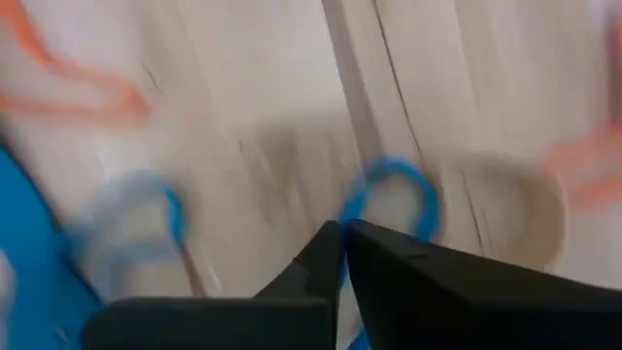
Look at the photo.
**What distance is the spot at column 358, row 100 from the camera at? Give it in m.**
0.110m

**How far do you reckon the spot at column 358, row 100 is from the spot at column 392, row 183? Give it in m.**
0.031m

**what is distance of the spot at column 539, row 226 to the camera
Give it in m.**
0.110m

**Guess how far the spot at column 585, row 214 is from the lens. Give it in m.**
0.111m

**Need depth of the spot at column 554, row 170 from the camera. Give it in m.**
0.111m

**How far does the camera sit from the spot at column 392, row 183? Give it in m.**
0.111m

